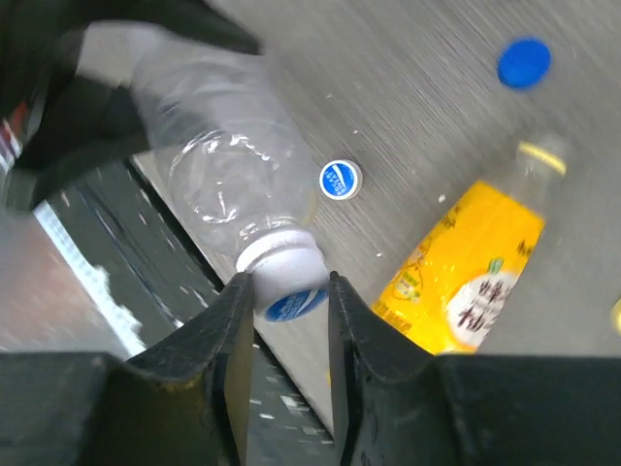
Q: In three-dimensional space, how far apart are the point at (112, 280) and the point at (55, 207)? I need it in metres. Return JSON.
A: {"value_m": 0.098}
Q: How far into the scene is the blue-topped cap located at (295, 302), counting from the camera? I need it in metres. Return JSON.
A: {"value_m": 0.144}
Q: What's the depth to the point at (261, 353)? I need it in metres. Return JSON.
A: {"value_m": 0.372}
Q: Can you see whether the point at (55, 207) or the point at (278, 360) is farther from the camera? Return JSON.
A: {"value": "point at (55, 207)"}
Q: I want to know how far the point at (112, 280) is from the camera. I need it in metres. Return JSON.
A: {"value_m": 0.411}
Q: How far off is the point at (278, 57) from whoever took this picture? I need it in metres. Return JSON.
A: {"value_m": 0.328}
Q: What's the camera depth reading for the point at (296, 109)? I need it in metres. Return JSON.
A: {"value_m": 0.330}
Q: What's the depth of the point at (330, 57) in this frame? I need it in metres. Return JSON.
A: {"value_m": 0.316}
